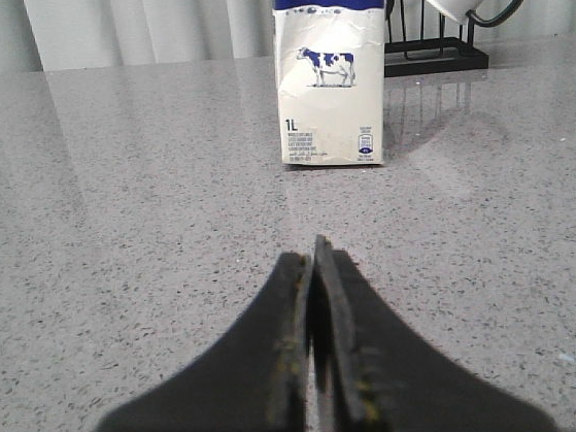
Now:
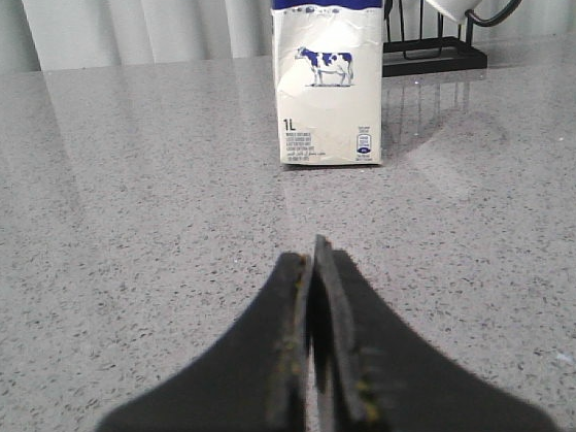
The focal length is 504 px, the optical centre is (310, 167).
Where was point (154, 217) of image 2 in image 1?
[156, 216]
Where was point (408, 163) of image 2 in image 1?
[410, 163]
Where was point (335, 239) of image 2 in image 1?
[337, 239]
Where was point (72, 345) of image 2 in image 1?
[75, 344]
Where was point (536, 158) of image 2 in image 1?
[537, 158]
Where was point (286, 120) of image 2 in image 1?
[288, 120]
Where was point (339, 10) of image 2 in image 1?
[341, 11]
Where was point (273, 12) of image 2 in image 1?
[275, 13]
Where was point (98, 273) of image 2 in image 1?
[101, 273]
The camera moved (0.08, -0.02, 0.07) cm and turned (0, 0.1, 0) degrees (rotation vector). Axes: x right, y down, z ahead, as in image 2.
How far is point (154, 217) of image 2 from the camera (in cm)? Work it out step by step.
Match in image 1: (156, 216)
Lens distortion: small
With the camera's turn undone = (156, 216) rotated by (0, -0.1, 0) degrees = (155, 216)
Parallax in x = 155 − 154 = 1 px, too small to triangulate
Depth by eye ≈ 32.4 cm
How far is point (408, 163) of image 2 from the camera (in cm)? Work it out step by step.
Match in image 1: (410, 163)
Lens distortion: small
With the camera's turn undone = (410, 163) rotated by (0, -0.1, 0) degrees = (409, 163)
Parallax in x = 409 − 408 = 1 px, too small to triangulate
Depth by eye ≈ 36.6 cm
